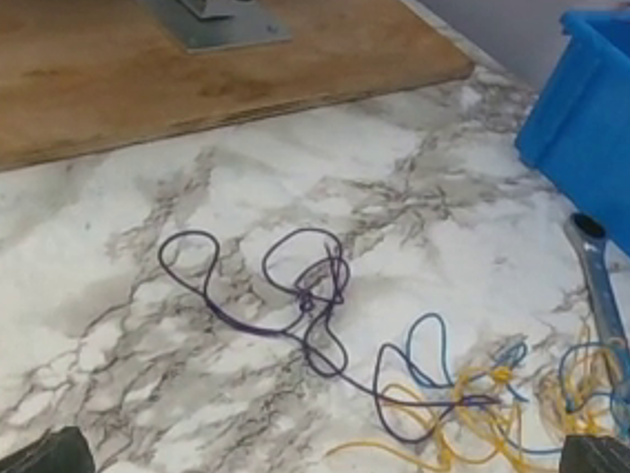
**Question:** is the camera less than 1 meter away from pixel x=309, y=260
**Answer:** yes

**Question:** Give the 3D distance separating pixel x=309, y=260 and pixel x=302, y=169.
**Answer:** 0.087 meters

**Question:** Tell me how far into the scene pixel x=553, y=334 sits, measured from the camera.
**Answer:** 0.536 meters

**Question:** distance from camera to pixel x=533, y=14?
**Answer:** 0.806 meters

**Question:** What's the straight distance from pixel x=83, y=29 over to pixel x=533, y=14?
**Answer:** 0.418 meters

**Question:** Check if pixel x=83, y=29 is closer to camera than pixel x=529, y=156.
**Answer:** yes

